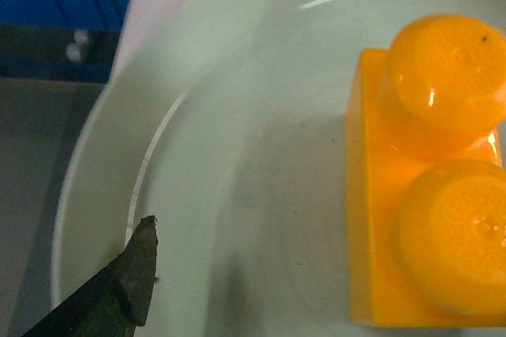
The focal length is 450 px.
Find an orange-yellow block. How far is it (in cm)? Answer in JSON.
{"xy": [455, 251], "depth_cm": 7.4}
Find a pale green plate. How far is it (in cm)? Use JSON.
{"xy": [214, 136], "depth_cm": 14.0}
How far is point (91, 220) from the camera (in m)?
0.117
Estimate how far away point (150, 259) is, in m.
0.100
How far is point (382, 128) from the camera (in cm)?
9.1
